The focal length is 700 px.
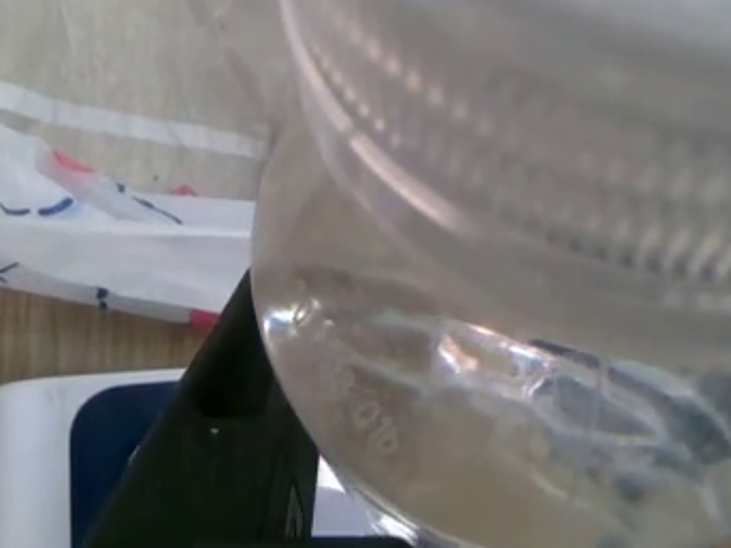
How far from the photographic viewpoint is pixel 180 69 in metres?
0.286

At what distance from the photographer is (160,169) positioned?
0.889ft

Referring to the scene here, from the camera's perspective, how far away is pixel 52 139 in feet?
0.815

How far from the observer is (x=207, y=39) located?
0.969 ft

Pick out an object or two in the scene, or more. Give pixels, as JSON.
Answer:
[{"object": "white cap", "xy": [572, 303]}]

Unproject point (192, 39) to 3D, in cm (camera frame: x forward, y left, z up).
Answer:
(29.1, 7.1, 9.8)

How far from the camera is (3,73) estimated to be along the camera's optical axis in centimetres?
24.4

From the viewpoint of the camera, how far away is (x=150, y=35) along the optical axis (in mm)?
281

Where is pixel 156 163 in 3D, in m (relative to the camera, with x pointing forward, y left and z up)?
(0.270, 0.078, 0.042)

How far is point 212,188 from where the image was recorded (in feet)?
0.923

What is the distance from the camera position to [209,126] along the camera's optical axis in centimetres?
28.7

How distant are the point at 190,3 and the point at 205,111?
4.8 cm
